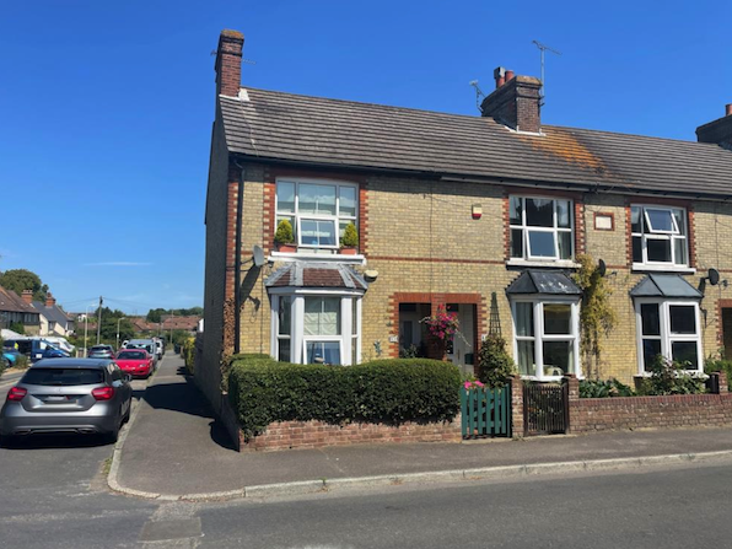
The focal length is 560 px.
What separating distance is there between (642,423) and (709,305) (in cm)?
559

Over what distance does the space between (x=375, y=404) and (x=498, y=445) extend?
88.4 inches

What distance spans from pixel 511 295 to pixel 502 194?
257 cm

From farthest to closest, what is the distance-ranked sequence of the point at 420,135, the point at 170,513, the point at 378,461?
the point at 420,135, the point at 378,461, the point at 170,513

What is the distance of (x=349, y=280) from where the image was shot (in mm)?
11992

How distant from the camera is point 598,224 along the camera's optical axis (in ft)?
47.8

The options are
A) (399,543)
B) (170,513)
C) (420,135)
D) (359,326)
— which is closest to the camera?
(399,543)

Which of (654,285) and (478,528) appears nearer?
(478,528)

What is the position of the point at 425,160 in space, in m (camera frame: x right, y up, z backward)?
(1.47, 2.81, -13.84)

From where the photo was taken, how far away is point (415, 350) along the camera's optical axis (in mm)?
13078

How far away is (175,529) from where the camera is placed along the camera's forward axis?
5.69m

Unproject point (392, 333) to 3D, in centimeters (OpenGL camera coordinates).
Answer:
(60, -133, -1269)

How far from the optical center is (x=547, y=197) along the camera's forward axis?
47.6 ft

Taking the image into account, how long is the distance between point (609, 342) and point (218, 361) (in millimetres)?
9591

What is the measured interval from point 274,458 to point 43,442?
4556mm

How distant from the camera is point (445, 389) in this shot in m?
9.95

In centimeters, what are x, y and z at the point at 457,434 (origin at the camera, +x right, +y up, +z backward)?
(163, -284, -1000)

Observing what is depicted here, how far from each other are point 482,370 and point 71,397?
8574mm

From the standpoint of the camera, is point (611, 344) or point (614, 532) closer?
point (614, 532)

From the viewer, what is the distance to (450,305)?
14.6 m

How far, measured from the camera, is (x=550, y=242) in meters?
14.4

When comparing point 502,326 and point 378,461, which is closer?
point 378,461

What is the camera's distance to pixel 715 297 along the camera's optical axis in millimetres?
15062
